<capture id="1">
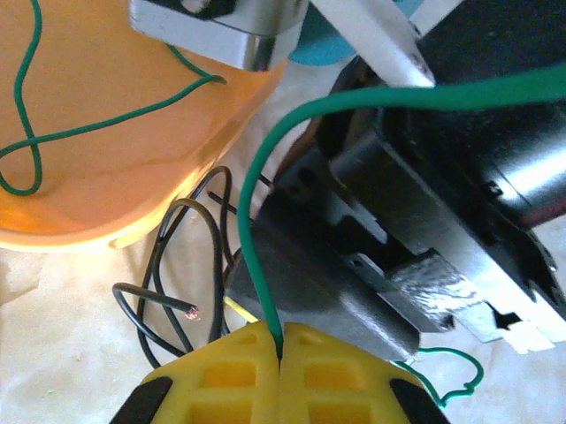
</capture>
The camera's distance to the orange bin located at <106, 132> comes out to 193 mm.
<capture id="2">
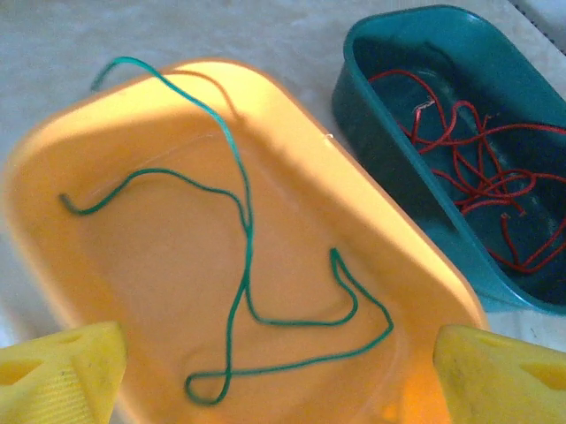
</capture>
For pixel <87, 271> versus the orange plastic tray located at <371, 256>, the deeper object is the orange plastic tray located at <371, 256>.
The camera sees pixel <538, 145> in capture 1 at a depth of 66 mm.
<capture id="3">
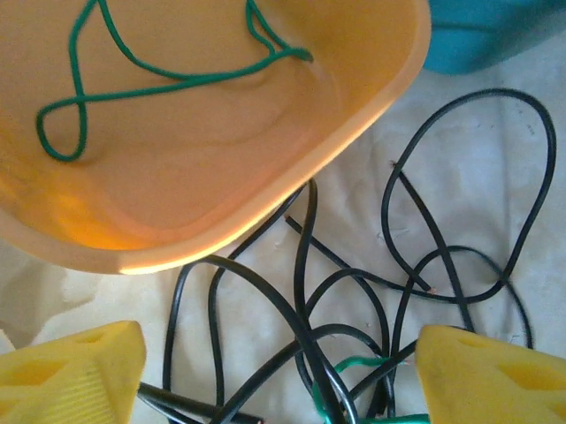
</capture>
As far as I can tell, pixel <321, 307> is 155 mm from the camera.
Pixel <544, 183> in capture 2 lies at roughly 291 mm from the camera.
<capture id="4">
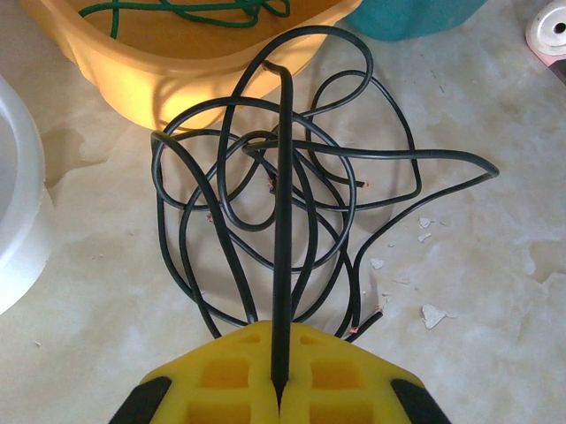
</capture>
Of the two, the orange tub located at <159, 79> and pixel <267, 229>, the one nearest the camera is the orange tub located at <159, 79>.
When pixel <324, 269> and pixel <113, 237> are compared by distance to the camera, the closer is pixel <113, 237>.
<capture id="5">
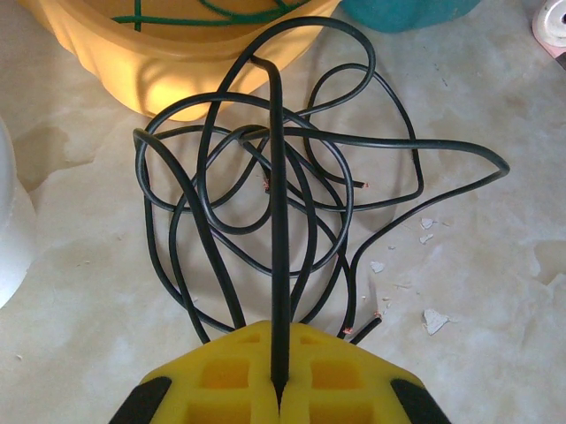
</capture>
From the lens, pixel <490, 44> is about 293 mm away.
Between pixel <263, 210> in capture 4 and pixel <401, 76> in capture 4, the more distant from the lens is pixel <401, 76> in capture 4.
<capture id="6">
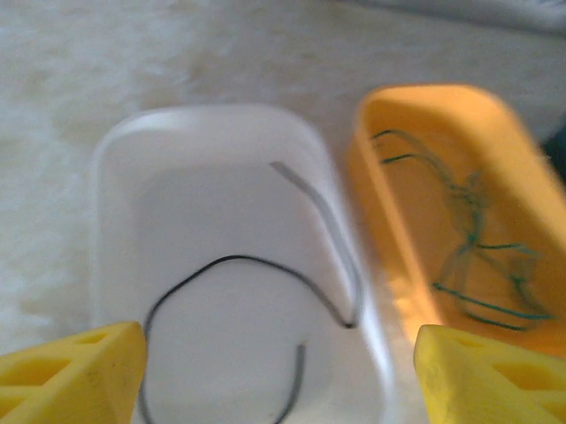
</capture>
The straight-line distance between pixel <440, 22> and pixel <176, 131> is 423 mm.
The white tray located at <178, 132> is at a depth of 265 mm.
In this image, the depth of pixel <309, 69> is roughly 390 mm.
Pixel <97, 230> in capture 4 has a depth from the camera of 160 mm.
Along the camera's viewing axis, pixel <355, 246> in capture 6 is 235 mm out.
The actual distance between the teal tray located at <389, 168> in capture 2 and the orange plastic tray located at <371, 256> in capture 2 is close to 64 mm.
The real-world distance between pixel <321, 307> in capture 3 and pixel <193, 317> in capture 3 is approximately 56 mm.
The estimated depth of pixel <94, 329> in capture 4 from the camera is 146 mm.
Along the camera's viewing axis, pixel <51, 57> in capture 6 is 332 mm out.
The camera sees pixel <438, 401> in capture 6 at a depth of 82 mm.
